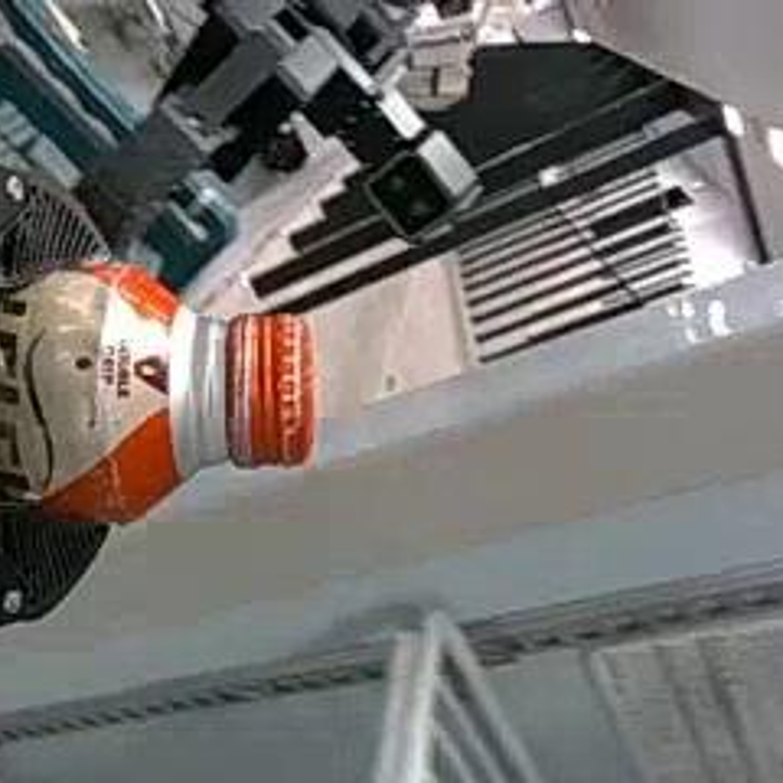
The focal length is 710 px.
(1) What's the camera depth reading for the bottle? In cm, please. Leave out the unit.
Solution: 12.8
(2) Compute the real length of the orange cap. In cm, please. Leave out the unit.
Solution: 2.9
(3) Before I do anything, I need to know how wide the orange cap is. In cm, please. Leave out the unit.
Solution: 1.7
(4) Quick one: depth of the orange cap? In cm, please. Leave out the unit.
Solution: 13.8
